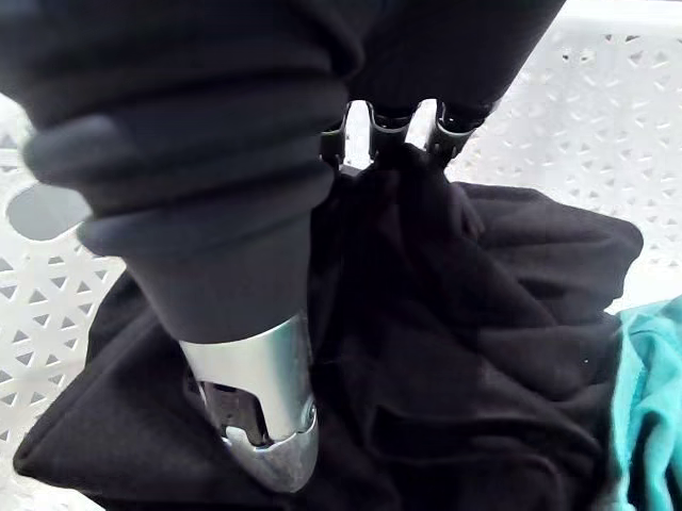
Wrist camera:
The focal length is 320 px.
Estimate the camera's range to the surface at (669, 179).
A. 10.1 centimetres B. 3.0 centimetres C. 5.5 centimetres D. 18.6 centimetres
D
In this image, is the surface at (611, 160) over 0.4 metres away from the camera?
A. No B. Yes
A
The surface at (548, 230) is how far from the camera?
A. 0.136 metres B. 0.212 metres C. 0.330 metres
A
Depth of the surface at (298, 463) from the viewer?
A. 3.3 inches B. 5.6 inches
A
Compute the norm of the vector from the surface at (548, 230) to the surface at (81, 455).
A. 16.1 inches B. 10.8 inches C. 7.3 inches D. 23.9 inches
C
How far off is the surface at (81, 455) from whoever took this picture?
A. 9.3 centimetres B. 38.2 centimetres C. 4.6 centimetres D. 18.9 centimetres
A
